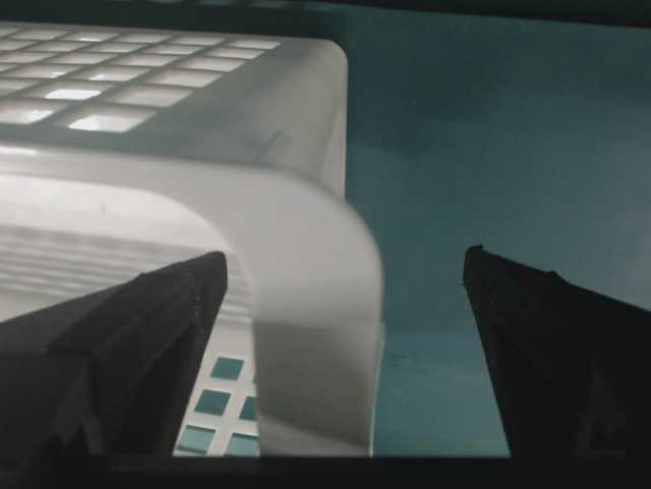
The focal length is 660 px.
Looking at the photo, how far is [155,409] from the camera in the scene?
127 millimetres

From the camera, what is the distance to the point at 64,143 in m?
0.082

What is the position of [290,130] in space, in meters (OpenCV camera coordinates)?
(-0.005, -0.019, 0.104)

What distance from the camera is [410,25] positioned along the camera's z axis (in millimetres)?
179

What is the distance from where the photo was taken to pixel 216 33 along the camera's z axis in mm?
189

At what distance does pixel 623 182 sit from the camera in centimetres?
18.8

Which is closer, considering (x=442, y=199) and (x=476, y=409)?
(x=442, y=199)

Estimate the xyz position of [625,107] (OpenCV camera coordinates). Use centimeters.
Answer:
(8.2, -3.9, 17.8)

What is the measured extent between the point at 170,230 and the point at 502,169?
11.3cm

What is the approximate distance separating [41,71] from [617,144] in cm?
14.8

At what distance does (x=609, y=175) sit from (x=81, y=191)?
6.70 inches

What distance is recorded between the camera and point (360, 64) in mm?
187

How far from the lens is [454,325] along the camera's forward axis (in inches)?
8.87

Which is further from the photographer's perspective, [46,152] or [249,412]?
[249,412]

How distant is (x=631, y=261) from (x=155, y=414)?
0.148m

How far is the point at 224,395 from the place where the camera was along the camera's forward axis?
0.238 metres

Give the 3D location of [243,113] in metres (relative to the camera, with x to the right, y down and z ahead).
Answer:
(-0.012, -0.022, 0.105)

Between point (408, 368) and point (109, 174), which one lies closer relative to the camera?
point (109, 174)

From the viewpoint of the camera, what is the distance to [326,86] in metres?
0.150

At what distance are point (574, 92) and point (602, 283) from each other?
0.205ft

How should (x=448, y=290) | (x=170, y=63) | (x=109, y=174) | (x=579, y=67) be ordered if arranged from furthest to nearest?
(x=448, y=290), (x=579, y=67), (x=170, y=63), (x=109, y=174)

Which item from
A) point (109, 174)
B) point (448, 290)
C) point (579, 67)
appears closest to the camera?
point (109, 174)

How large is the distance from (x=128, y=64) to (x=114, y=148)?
7.1cm
